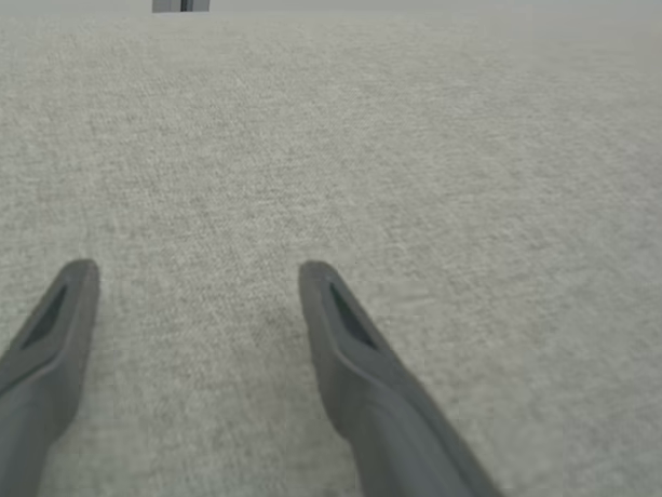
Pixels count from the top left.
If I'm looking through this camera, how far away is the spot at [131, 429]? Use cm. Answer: 8.4
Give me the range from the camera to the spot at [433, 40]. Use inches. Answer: 9.7
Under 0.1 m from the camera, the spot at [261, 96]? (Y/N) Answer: N
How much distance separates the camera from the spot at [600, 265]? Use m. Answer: 0.145
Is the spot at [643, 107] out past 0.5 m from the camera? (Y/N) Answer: N
